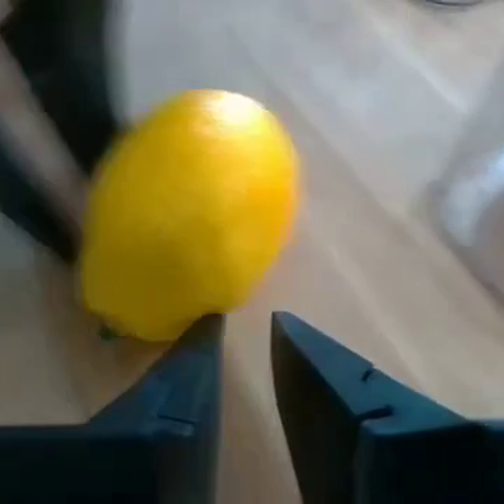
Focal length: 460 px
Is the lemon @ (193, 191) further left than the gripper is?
yes
